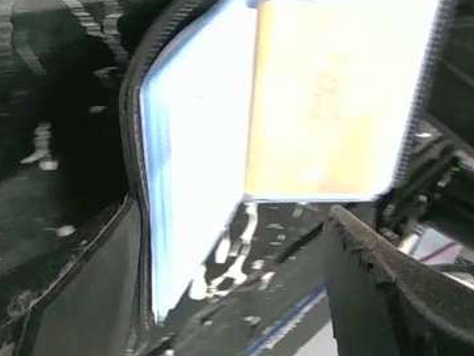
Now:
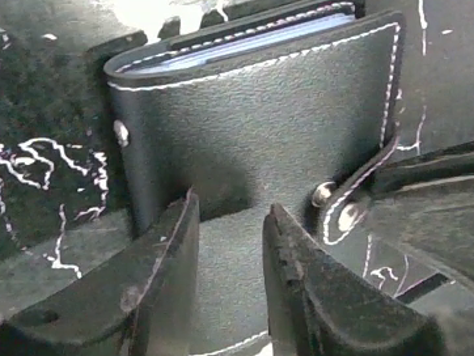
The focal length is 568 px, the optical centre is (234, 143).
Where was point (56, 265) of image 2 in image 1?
hidden
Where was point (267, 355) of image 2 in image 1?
[236, 274]
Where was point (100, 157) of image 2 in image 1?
hidden
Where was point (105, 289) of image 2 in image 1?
on the gripper
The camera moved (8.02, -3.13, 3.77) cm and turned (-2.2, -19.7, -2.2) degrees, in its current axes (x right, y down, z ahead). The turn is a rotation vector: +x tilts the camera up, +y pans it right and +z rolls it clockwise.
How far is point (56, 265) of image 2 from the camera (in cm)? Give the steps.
Match in image 1: hidden, so can't triangulate
Estimated depth ≈ 15.4 cm
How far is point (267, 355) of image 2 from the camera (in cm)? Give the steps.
Match in image 1: (236, 274)
Lens distortion: small
Without the rotation = (236, 274) rotated by (2.2, 19.7, 2.2) degrees = (434, 262)
Parallax in x = 434 − 267 = 167 px
Pixels from centre = 434 − 234 = 200 px
Depth = (focal length × move right − pixels from centre × move ahead) / parallax = (568 × 8.02 − 200 × 3.77) / 167 = (4555.36 − 754) / 167 = 3801.36 / 167 = 22.8 cm
